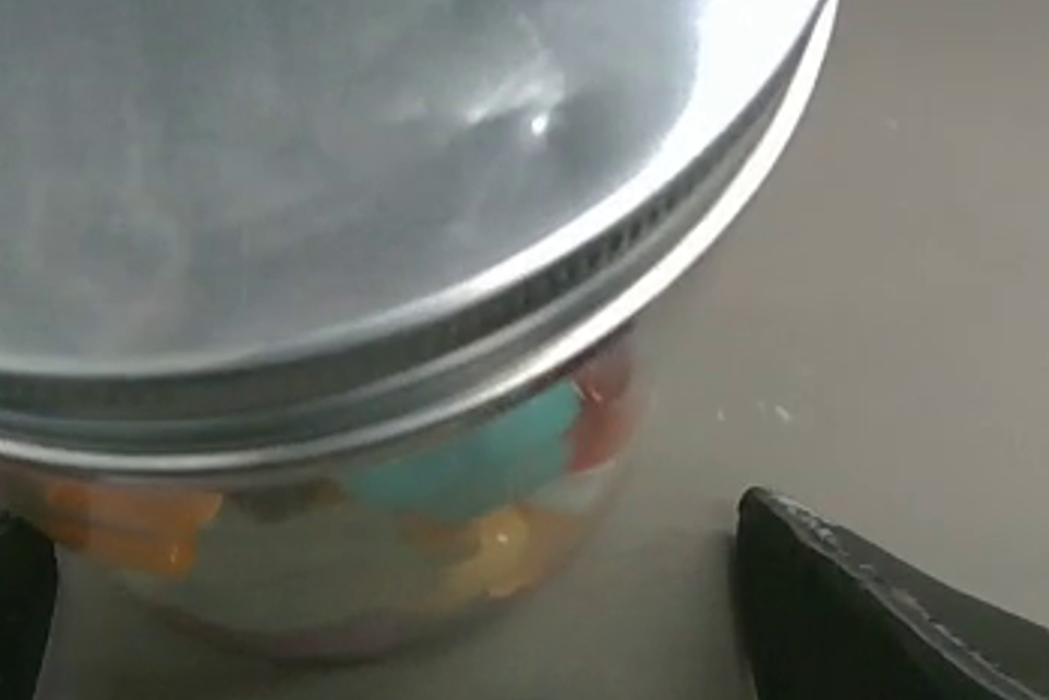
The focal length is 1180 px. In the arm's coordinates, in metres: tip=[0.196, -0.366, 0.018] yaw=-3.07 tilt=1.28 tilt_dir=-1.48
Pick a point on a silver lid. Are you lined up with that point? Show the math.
Silver lid: pixel (157, 58)
Spot straight below the gripper: (389, 525)
Offset right in the image: about -0.006 m
Offset up in the image: about 0.002 m
Image right, in the arm's axes = (cos(yaw), sin(yaw)) = (cos(-3.07), sin(-3.07)) = (-0.997, -0.072)
Image up, in the arm's axes = (-sin(yaw), cos(yaw)) = (0.072, -0.997)
Move = offset right * image right + offset up * image up = -0.006 * (-0.997, -0.072) + 0.002 * (0.072, -0.997) = (0.006, -0.002) m
Target = tip + move = (0.196, -0.366) + (0.006, -0.002) = (0.202, -0.368) m
Distance to move = sqrt(0.006^2 + (-0.002)^2) = 0.006 m
Lined up (within 0.02 m)? 0.006 < 0.02, so yes
